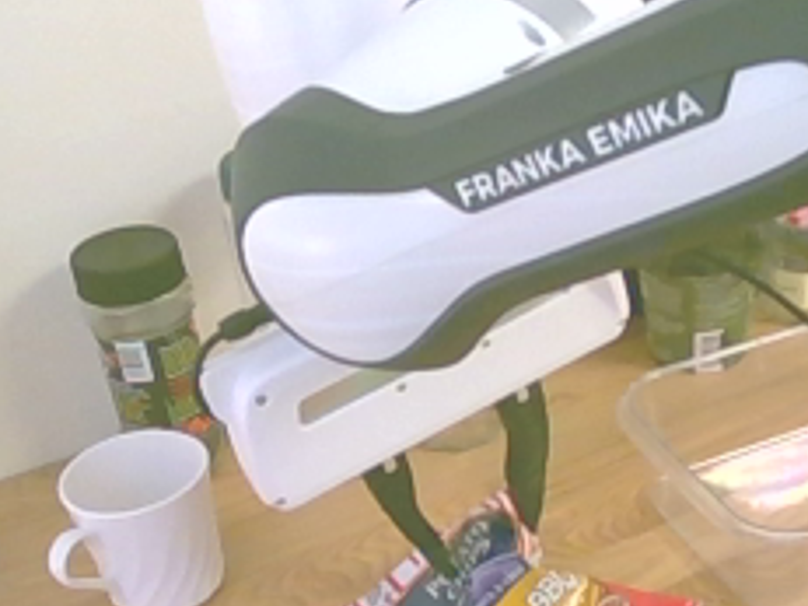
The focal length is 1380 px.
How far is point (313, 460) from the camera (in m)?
0.63
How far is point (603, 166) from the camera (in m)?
0.37
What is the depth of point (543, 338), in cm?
65.4
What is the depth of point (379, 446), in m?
0.64
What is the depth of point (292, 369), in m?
0.59
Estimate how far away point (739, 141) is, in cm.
34.9
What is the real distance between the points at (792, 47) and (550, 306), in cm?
32.4
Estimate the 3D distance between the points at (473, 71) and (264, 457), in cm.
23.1
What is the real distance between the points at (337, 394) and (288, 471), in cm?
4.2
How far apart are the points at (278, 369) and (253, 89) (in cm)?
12.2
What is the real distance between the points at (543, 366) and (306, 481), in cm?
12.7
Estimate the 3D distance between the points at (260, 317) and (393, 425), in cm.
8.3
